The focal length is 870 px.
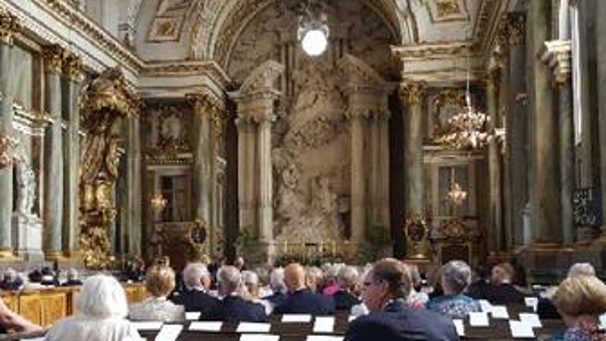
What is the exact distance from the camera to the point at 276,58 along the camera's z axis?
87.3 feet

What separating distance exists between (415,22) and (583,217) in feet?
42.5

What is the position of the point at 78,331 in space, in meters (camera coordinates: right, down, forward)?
(-1.10, 0.78, 4.18)

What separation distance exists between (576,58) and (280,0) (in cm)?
1429

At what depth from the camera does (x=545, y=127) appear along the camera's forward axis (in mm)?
14128

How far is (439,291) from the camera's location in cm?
1063

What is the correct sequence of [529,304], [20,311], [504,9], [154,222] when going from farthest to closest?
[154,222], [504,9], [20,311], [529,304]

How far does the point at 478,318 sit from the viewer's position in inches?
237

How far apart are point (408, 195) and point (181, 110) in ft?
21.9

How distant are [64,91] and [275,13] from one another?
969 cm

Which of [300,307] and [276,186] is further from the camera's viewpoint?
[276,186]

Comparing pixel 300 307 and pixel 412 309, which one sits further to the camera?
pixel 300 307

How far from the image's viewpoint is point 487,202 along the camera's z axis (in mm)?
22801

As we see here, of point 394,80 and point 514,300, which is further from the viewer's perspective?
point 394,80

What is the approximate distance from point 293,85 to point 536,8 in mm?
12690

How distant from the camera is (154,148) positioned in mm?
24329

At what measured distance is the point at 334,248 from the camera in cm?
2520

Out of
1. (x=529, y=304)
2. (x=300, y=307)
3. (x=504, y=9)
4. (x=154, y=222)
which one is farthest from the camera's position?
(x=154, y=222)

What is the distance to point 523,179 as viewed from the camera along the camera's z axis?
53.9ft

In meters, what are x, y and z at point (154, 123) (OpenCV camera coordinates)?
(-4.19, -1.32, 24.41)

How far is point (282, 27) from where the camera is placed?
87.5 feet

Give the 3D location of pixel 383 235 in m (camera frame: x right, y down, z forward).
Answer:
(2.22, 1.82, 24.55)

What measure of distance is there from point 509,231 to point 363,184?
6490 mm
